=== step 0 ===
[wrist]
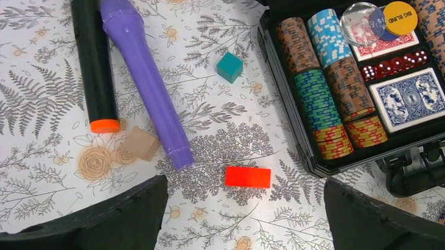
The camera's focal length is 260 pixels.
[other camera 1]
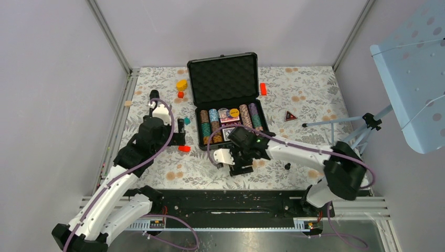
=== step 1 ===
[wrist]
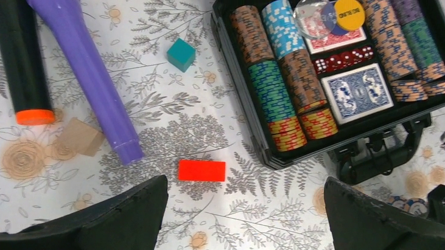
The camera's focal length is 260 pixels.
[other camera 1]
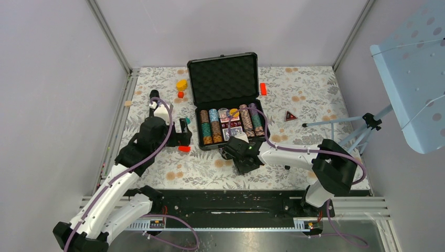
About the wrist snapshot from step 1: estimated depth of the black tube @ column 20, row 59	271 mm
